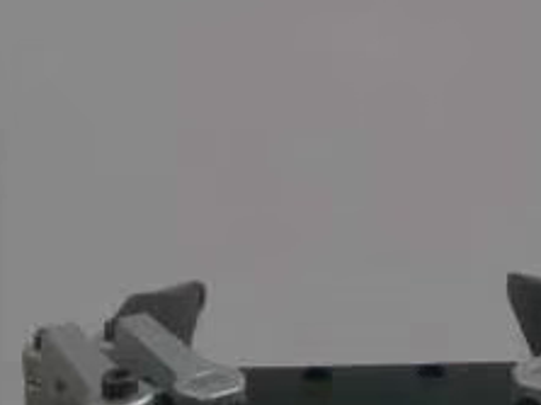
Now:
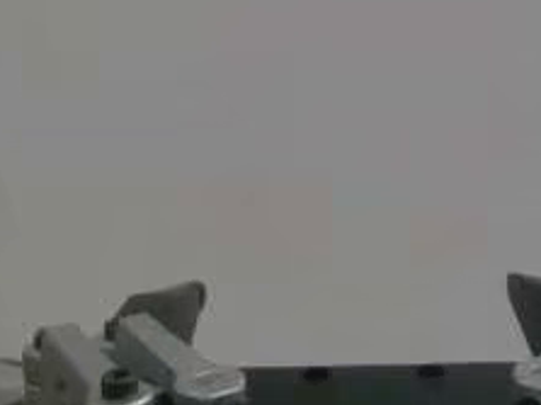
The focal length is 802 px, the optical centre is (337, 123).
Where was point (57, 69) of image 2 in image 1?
[72, 88]
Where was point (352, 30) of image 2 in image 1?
[365, 46]
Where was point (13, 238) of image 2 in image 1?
[30, 257]
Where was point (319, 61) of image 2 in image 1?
[332, 78]
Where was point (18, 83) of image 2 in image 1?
[34, 103]
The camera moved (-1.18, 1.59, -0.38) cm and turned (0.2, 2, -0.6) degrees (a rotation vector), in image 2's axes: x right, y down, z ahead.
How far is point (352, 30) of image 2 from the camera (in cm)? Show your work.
Same point in image 1: (365, 46)
Lens distortion: small
With the camera's turn undone = (365, 46) rotated by (-0.2, -2, 0.6) degrees = (338, 49)
Shift in y = 49 - 30 = 19 px
Pixels from centre = 49 - 123 = -74 px
Depth = (focal length * move down - pixels from centre * move ahead) / shift = (802 * 1.59 - (-74) * (-0.38)) / 19 = (1275.18 - 28.12) / 19 = 1247.06 / 19 = 65.6 cm
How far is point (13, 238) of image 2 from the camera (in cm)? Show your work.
Same point in image 1: (30, 257)
Lens distortion: small
With the camera's turn undone = (30, 257) rotated by (-0.2, -2, 0.6) degrees = (-4, 258)
Shift in y = 258 - 238 = 20 px
Pixels from centre = 258 - 123 = 135 px
Depth = (focal length * move down - pixels from centre * move ahead) / shift = (802 * 1.59 - 135 * (-0.38)) / 20 = (1275.18 - (-51.3)) / 20 = 1326.48 / 20 = 66.3 cm
